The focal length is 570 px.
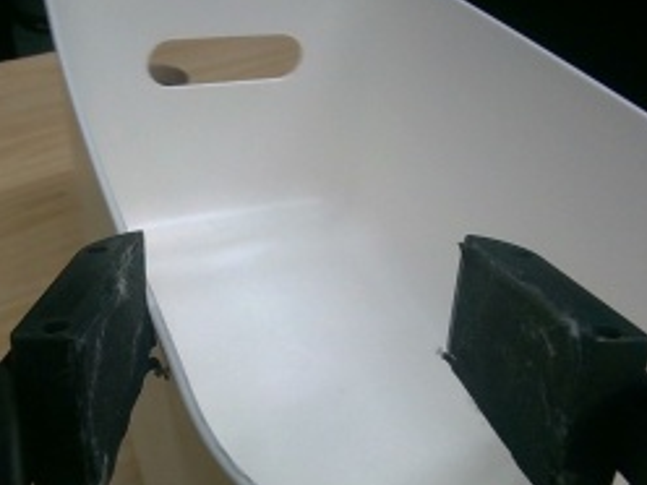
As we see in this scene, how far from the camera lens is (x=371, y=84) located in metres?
0.329

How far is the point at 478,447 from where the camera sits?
25.9 cm

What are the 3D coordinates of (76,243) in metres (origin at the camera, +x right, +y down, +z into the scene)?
(-0.142, 0.001, 0.312)

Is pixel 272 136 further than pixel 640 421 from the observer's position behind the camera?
Yes

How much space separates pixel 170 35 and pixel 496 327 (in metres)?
0.241

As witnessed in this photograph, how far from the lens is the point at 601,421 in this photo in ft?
0.253

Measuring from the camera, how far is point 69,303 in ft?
0.239

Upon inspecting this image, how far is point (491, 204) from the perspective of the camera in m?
0.278

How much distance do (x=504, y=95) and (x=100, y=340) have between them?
238 millimetres

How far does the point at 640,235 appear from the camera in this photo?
0.732 feet

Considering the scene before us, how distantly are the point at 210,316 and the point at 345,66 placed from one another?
16.1 cm

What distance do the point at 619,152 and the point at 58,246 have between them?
0.904 feet

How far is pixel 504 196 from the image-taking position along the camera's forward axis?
271mm

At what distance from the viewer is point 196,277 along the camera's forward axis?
0.306 meters

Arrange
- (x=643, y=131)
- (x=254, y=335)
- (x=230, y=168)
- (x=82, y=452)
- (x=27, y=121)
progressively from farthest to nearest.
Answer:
(x=27, y=121) > (x=230, y=168) > (x=254, y=335) > (x=643, y=131) > (x=82, y=452)

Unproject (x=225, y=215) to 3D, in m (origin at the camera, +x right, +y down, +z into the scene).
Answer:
(-0.061, -0.017, 0.344)

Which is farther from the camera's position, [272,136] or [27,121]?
[27,121]

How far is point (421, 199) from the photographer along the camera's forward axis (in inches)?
12.48

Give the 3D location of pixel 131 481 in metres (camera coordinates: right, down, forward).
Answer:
(-0.076, 0.094, 0.213)

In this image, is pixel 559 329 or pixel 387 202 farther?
pixel 387 202

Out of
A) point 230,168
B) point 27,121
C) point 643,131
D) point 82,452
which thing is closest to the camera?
point 82,452

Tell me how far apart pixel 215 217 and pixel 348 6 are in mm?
140

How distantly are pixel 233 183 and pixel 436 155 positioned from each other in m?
0.118
